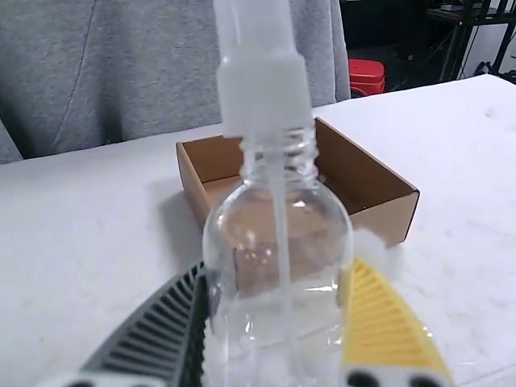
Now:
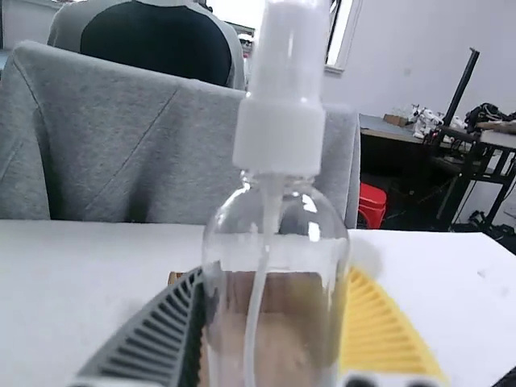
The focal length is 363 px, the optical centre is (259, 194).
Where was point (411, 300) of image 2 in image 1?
[417, 155]
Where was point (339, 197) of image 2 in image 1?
[324, 67]
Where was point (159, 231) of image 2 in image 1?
[139, 146]
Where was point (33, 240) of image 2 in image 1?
[9, 182]
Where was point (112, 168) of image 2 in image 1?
[64, 88]
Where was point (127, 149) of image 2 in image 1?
[73, 61]
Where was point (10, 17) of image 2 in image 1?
out of view
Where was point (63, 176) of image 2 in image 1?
[17, 110]
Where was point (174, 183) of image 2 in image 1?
[138, 89]
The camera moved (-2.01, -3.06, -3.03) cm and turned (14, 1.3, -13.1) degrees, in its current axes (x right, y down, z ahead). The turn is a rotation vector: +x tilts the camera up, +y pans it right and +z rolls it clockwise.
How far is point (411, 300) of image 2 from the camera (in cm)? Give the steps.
Match in image 1: (417, 155)
Lens distortion: small
Corrected for the turn = (417, 155) rotated by (-14, -1.3, 13.1) degrees = (404, 280)
Shift in y = 280 - 300 = -20 px
Pixels from centre = 280 - 194 = 86 px
Depth = (focal length * move down - pixels from centre * move ahead) / shift = (363 * (-3.06) - 86 * (-3.03)) / (-20) = (-1110.78 - (-260.58)) / (-20) = -850.2 / (-20) = 42.5 cm
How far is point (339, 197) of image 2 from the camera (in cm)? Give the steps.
Match in image 1: (324, 67)
Lens distortion: small
Corrected for the turn = (324, 67) rotated by (-14, -1.3, 13.1) degrees = (329, 176)
Shift in y = 176 - 197 = -21 px
Pixels from centre = 176 - 194 = -18 px
Depth = (focal length * move down - pixels from centre * move ahead) / shift = (363 * (-3.06) - (-18) * (-3.03)) / (-21) = (-1110.78 - 54.54) / (-21) = -1165.32 / (-21) = 55.5 cm
